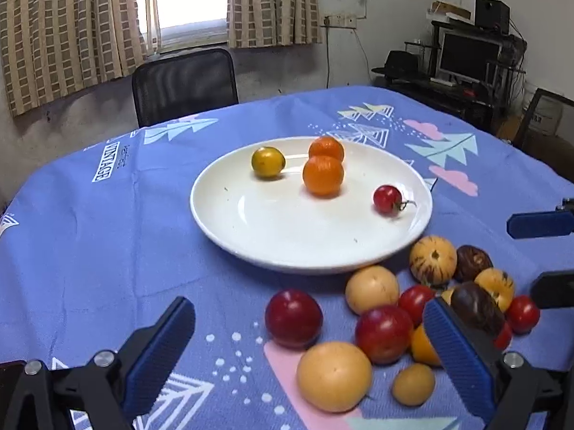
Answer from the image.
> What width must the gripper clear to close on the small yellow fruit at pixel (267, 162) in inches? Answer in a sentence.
The small yellow fruit at pixel (267, 162) has a width of 1.6 inches.
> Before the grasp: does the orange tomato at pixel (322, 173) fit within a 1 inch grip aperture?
No
